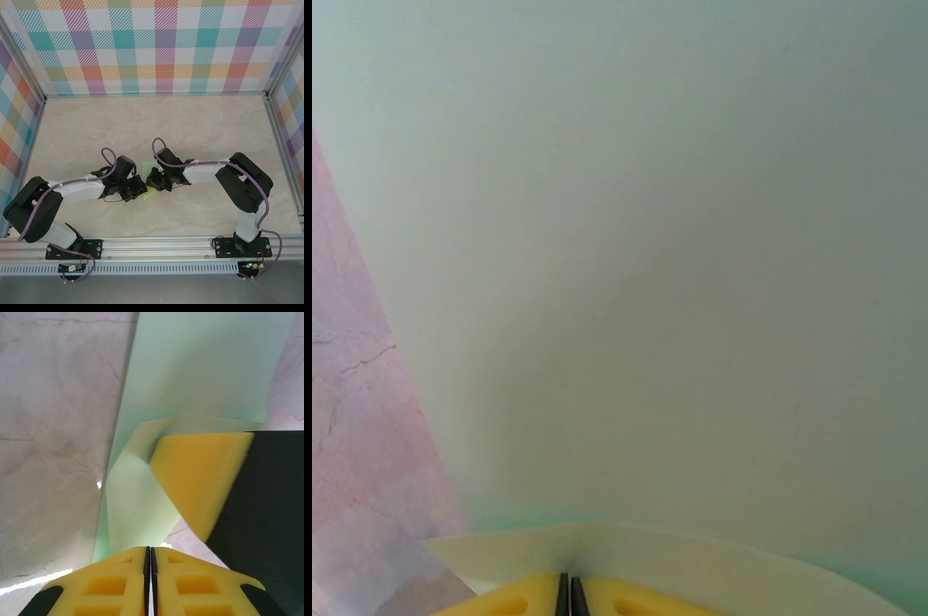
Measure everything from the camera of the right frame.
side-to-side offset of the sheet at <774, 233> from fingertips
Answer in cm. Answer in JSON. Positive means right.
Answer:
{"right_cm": 1.7}
